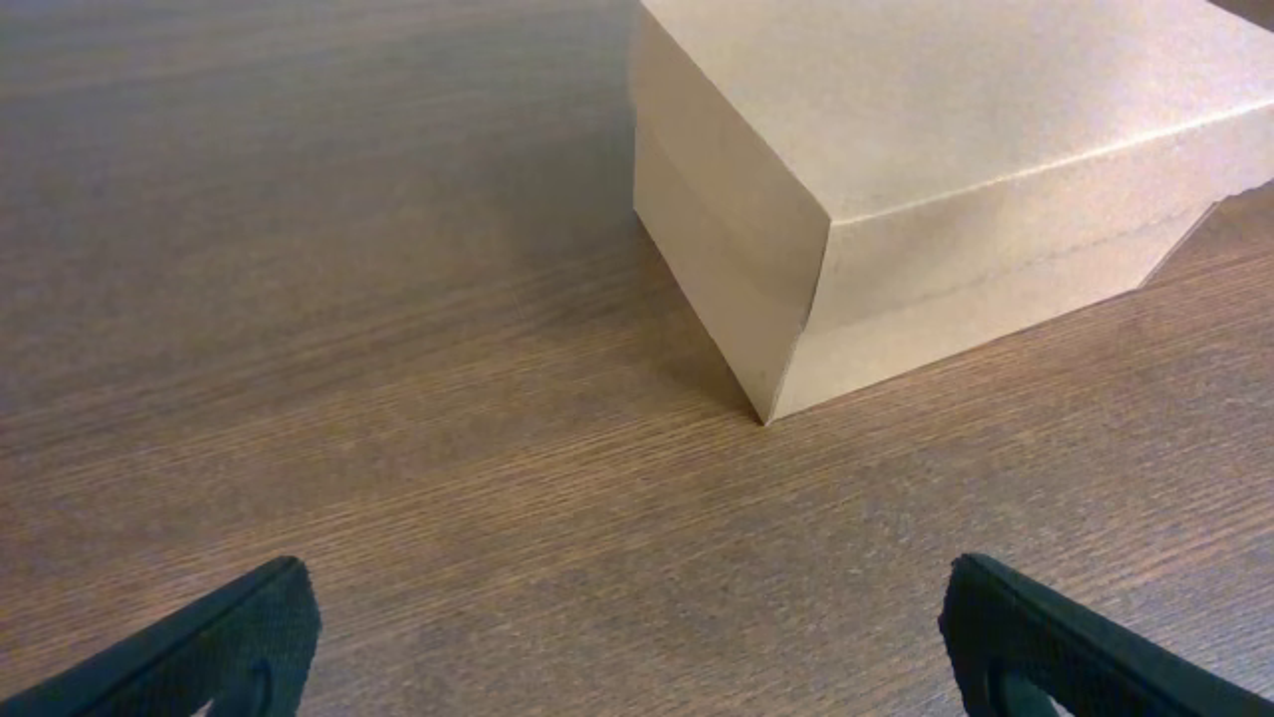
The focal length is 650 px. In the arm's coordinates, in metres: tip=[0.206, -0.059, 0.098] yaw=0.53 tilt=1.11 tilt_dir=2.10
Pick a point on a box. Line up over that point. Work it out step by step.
Box: at (936, 166)
Going straight down, the gripper lands at: (629, 716)
Gap right in the image ≈ 0.081 m
Gap up in the image ≈ 0.117 m
Image right, in the arm's axes = (cos(yaw), sin(yaw)) = (cos(0.53), sin(0.53)) = (0.863, 0.506)
Image up, in the arm's axes = (-sin(yaw), cos(yaw)) = (-0.506, 0.863)
Move = gap right × image right + gap up × image up = 0.081 × (0.863, 0.506) + 0.117 × (-0.506, 0.863) = (0.011, 0.142) m
Target = tip + move = (0.206, -0.059) + (0.011, 0.142) = (0.217, 0.083) m
Length of the move = √(0.011² + 0.142²) = 0.142 m
Lined up before the move (within 0.02 m)? 0.142 ≥ 0.02, so no
